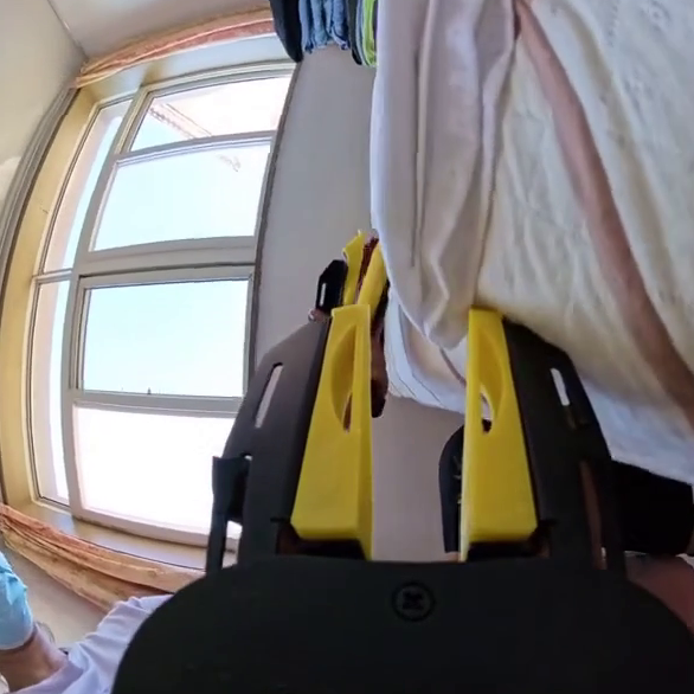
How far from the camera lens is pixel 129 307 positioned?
1.45 metres

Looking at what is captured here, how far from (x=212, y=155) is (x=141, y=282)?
70.6 cm

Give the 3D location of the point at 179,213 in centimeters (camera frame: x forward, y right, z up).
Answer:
(146.8, -83.5, 63.0)

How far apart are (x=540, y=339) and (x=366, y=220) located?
1.17 m

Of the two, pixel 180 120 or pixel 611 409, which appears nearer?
pixel 611 409

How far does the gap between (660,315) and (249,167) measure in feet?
5.67

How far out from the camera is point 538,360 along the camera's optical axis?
0.271ft

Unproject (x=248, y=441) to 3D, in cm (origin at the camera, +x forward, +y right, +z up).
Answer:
(8.0, -2.5, -2.3)

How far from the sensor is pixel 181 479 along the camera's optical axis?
52.25 inches

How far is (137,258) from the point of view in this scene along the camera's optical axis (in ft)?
4.78

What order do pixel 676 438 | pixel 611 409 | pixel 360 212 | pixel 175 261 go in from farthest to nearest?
pixel 175 261
pixel 360 212
pixel 611 409
pixel 676 438

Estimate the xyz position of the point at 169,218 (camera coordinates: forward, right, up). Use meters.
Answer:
(1.471, -0.887, 0.611)

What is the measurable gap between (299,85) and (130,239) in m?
1.10

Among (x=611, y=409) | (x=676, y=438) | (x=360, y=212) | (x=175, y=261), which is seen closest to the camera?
(x=676, y=438)

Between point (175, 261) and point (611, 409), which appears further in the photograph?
point (175, 261)

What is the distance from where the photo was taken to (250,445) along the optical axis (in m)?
0.08

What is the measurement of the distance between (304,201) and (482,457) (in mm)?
1312

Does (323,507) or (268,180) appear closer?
(323,507)

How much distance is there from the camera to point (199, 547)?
125.1cm

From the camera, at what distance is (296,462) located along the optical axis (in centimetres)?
7.3

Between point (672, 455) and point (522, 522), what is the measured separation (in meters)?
0.07

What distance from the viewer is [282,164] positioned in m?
1.27

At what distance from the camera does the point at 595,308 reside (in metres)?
0.06
